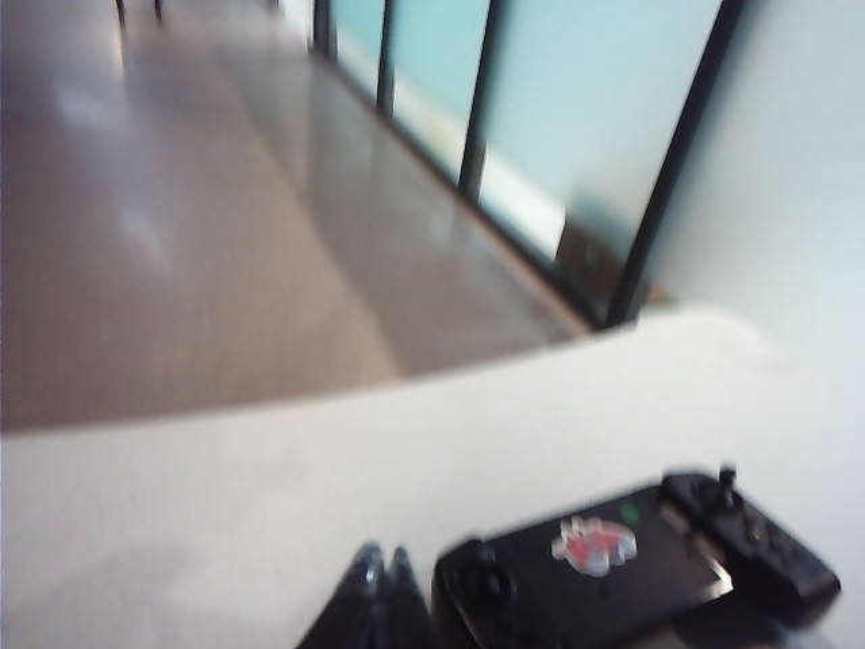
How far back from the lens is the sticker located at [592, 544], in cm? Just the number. 34.7
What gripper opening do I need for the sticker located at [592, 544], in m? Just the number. 0.042
